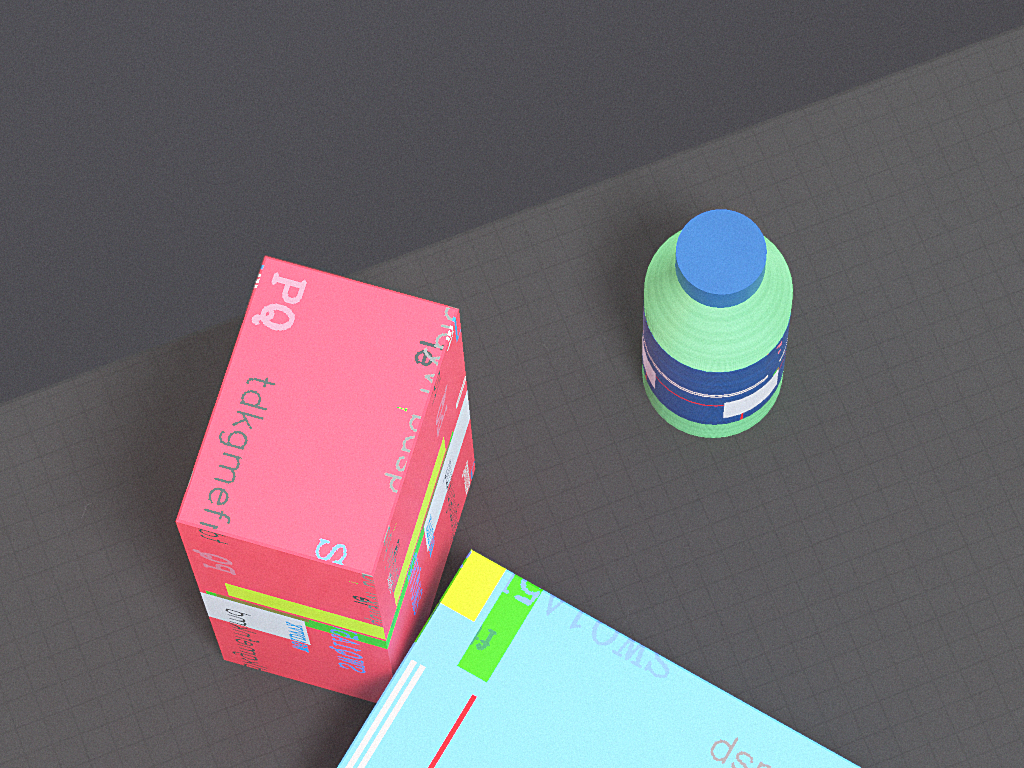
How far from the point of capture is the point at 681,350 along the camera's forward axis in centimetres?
135.1

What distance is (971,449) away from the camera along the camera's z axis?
4.678 feet

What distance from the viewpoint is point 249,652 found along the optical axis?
1385mm

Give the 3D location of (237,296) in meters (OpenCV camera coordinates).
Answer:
(-0.149, -0.047, 2.175)

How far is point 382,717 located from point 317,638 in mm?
34

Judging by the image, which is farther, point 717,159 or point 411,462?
point 717,159

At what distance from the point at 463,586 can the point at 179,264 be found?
2.816 feet

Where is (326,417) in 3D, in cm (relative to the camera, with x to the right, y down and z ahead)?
(-5.8, 1.0, 125.8)

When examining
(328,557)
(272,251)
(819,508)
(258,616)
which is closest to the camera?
(328,557)

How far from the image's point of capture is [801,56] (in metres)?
2.213

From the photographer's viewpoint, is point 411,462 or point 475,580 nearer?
point 411,462

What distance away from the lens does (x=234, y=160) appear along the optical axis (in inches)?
86.64

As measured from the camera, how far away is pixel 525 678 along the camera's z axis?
133.9 centimetres

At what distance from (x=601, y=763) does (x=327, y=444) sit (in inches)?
6.16

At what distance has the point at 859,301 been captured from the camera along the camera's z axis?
4.740ft

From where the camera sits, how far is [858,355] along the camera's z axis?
1.438 metres

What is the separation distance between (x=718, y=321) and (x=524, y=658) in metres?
0.130
